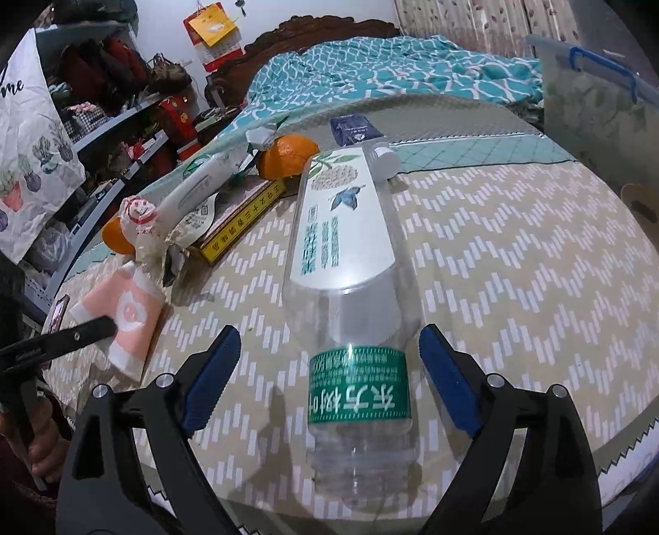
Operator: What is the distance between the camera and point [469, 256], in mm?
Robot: About 155 mm.
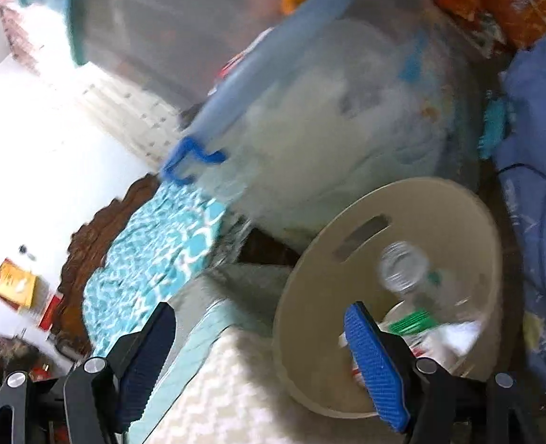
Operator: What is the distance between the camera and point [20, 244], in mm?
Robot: About 1780 mm.
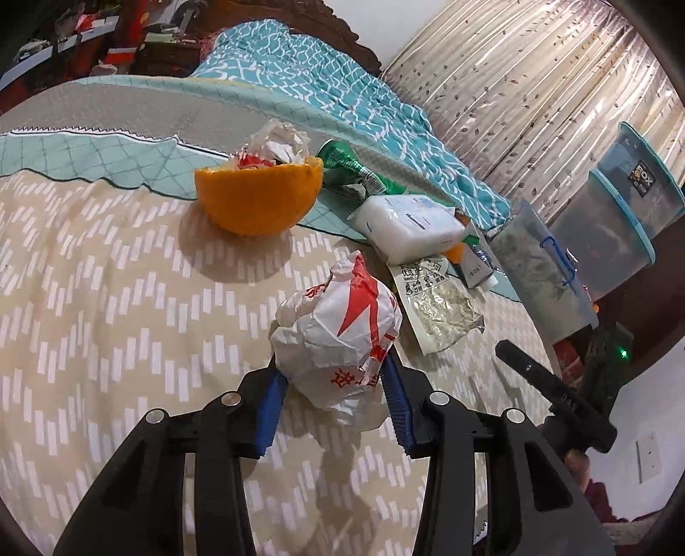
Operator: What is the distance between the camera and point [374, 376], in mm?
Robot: About 105 mm.
